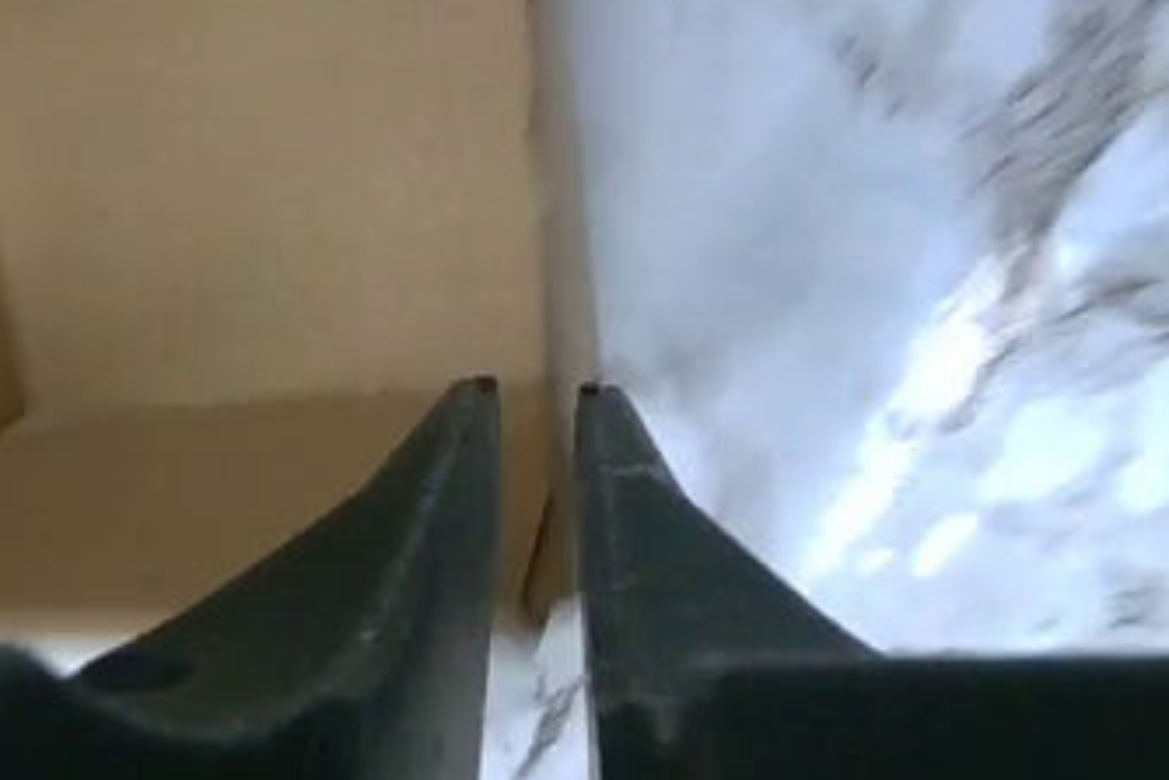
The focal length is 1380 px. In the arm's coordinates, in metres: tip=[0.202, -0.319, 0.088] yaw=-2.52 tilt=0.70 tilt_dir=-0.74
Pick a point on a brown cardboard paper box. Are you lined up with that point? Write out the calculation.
Brown cardboard paper box: at (19, 103)
Spot straight below the gripper: (631, 273)
Offset right in the picture ≈ -0.095 m
Offset up in the picture ≈ 0.027 m
Picture right, in the arm's axes = (cos(yaw), sin(yaw)) = (cos(-2.52), sin(-2.52)) = (-0.813, -0.582)
Picture up, in the arm's axes = (-sin(yaw), cos(yaw)) = (0.582, -0.813)
Move = offset right × picture right + offset up × picture up = -0.095 × (-0.813, -0.582) + 0.027 × (0.582, -0.813) = (0.093, 0.033) m
New position = tip + move = (0.202, -0.319) + (0.093, 0.033) = (0.295, -0.286) m
Distance to move = √(0.093² + 0.033²) = 0.099 m
Lined up (within 0.02 m)? 0.099 ≥ 0.02, so no
